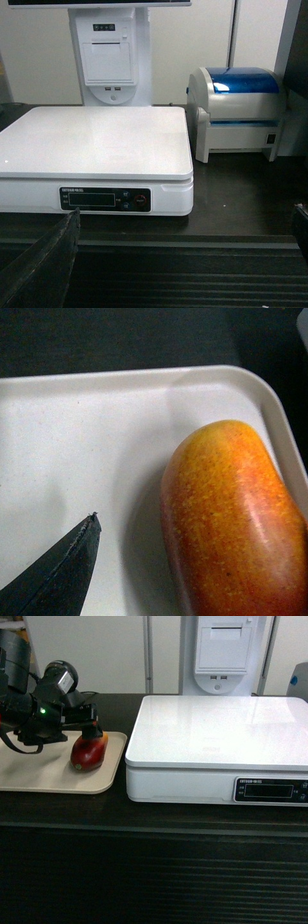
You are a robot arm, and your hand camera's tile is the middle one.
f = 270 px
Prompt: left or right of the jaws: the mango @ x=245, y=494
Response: Right.

